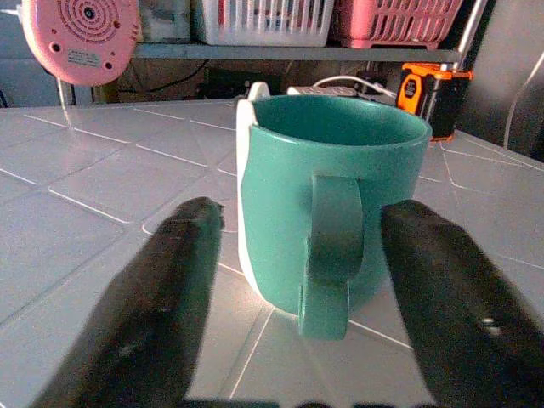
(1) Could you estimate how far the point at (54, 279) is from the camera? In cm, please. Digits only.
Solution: 18.5
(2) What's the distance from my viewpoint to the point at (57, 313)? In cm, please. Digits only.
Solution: 16.4
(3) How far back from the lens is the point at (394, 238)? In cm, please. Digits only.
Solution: 9.0
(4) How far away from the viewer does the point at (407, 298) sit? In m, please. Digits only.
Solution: 0.081
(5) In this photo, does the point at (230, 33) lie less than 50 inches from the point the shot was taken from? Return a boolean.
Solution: True
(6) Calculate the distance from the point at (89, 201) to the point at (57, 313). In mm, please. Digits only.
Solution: 114
